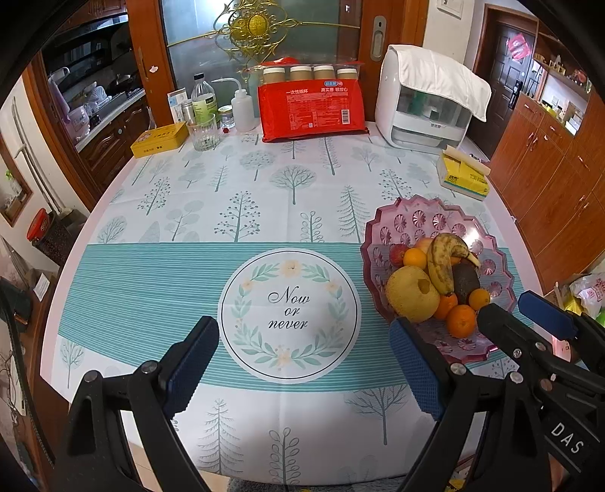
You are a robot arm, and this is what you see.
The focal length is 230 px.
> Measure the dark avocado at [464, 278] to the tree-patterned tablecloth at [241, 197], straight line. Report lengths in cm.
42.0 cm
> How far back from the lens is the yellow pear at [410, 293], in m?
0.240 m
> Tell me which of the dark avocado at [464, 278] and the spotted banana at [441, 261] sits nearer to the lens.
The spotted banana
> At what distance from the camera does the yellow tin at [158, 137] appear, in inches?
21.1 in
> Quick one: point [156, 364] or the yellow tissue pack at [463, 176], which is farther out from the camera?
The yellow tissue pack at [463, 176]
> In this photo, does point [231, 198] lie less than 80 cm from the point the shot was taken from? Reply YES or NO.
YES
